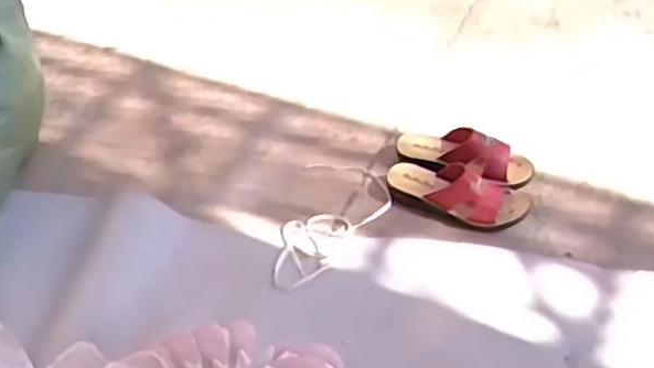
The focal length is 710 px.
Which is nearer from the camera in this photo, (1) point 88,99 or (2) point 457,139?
(2) point 457,139

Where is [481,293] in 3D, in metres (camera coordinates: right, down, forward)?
(0.234, 0.166, 1.071)

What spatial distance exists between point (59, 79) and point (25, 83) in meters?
0.309

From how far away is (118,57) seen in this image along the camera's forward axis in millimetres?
1510

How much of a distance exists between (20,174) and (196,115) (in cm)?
33.5

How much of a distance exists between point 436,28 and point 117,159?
2.549 ft

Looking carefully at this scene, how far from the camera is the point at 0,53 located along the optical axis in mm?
1175

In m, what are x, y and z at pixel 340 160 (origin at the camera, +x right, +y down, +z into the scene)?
(0.024, -0.043, 1.288)

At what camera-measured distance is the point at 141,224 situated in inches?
45.19

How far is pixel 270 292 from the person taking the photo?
3.553 feet

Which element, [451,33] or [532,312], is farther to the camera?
[451,33]

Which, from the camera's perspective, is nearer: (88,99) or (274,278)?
(274,278)

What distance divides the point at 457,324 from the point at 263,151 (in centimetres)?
51.8

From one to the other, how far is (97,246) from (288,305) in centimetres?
31.6

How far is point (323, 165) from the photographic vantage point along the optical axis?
128.3cm

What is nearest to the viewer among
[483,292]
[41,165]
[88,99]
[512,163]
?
[483,292]

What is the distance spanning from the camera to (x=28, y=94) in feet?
3.937

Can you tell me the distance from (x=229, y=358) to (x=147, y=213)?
0.368m

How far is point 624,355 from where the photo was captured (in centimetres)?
95.0

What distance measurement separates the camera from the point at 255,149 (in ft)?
4.317

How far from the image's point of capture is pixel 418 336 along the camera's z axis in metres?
0.954

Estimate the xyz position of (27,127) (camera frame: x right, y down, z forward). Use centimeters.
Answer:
(-50.8, -9.6, 121.6)

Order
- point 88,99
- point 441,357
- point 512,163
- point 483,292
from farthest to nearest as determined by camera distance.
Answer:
point 88,99, point 512,163, point 483,292, point 441,357
